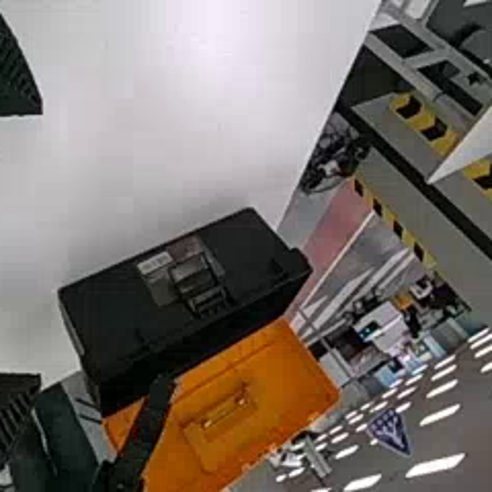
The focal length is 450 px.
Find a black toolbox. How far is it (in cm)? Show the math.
Position in the image: (167, 308)
Edges: (79, 354), (305, 256)
Span in the image = √((305 - 79)² + (354 - 256)²) = 246 px
Physical span ≈ 34.5 cm
Distance = focal length × physical span / span in the image = 450 × 34.5 / 246 = 63.1 cm
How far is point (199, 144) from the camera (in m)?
0.52
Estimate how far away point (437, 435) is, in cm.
547.9
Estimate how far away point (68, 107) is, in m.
0.38
